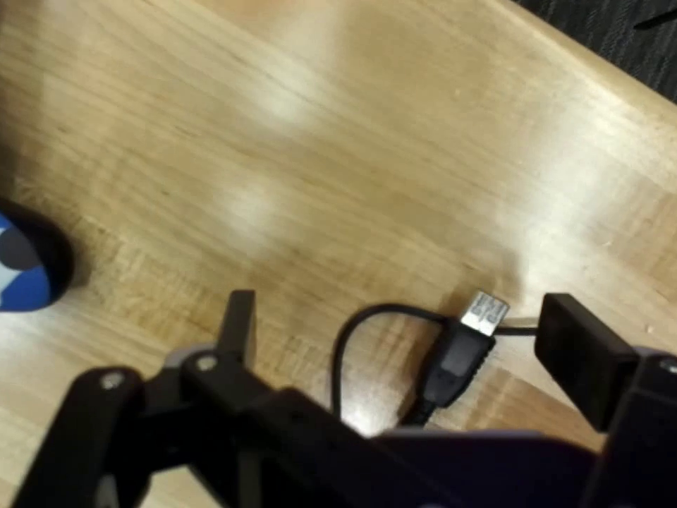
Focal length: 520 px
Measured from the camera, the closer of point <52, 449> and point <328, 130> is point <52, 449>.
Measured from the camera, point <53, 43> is 16.5 centimeters away.
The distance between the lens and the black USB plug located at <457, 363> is 17.7 centimeters.
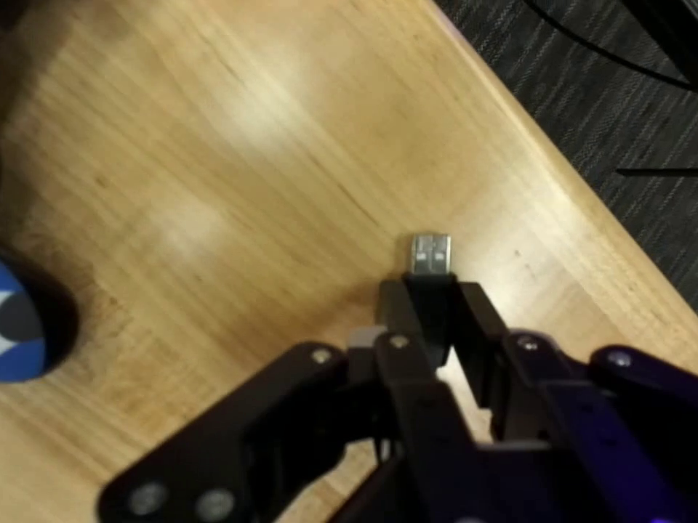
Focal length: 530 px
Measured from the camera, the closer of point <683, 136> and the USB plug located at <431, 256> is the USB plug located at <431, 256>.
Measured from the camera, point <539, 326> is 18.4 centimeters away.
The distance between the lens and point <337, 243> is 16.9 centimeters.
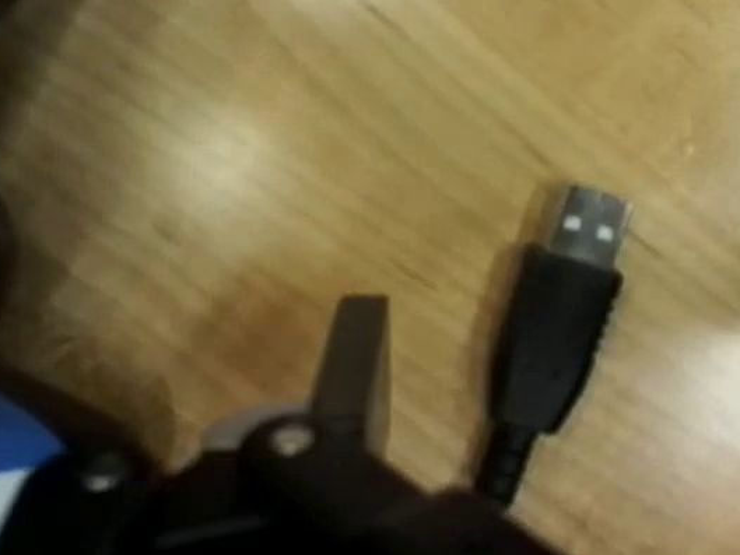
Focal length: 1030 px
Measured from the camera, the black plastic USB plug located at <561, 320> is 16.8 centimeters away.
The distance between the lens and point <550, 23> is 16.8 centimeters.
